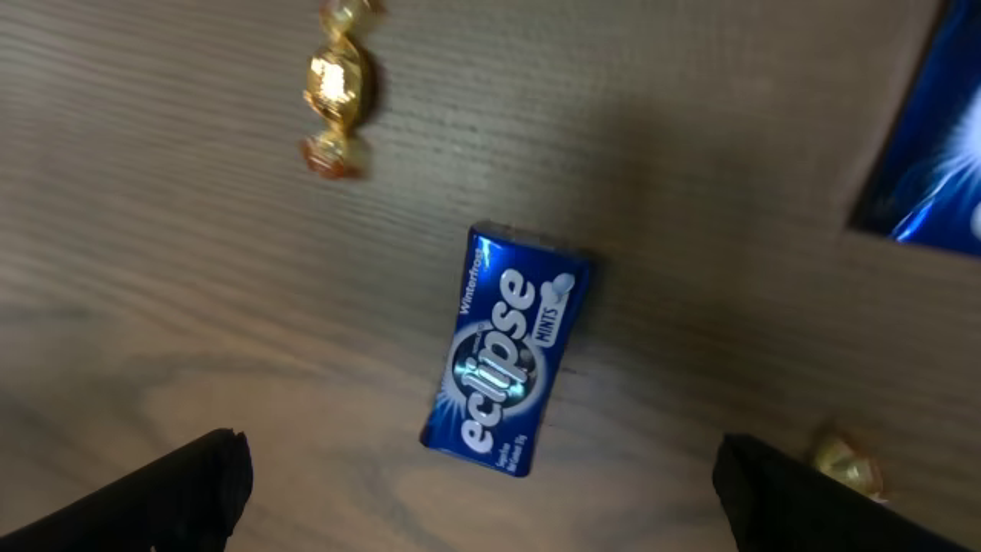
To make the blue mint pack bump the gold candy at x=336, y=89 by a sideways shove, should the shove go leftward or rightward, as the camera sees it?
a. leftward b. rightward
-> a.
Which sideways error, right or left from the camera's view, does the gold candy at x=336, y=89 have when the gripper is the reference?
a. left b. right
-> a.
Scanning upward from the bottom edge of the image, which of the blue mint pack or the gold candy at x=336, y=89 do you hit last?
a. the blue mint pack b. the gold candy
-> b.
